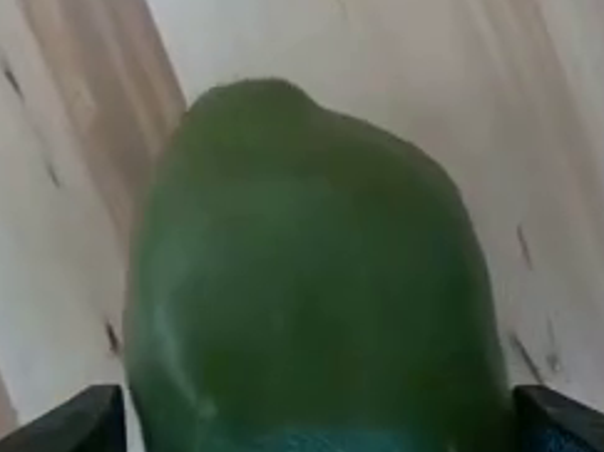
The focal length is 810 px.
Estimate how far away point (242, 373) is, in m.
0.09
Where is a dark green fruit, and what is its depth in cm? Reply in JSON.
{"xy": [309, 306], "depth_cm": 9.0}
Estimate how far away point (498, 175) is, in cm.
13.1
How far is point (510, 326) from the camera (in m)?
0.13
